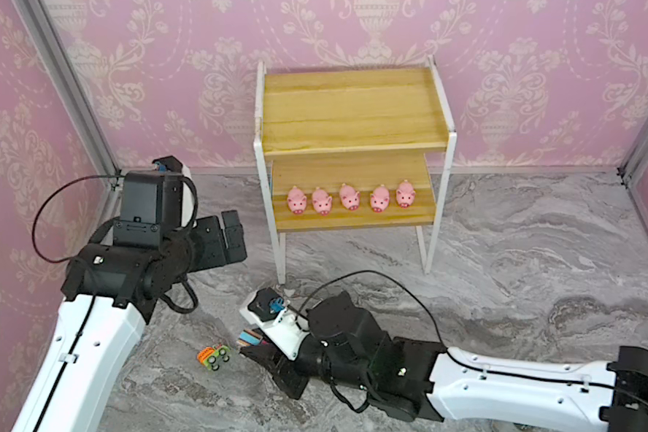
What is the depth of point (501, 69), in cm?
106.8
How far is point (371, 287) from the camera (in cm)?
104.7
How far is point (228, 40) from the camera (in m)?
1.017
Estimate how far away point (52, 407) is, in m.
0.429
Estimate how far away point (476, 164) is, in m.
1.266
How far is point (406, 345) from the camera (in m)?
0.629
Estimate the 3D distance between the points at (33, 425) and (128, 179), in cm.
23.9
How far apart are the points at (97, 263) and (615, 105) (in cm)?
106.3
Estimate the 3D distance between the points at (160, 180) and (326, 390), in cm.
50.4
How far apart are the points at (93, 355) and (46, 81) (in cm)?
77.8
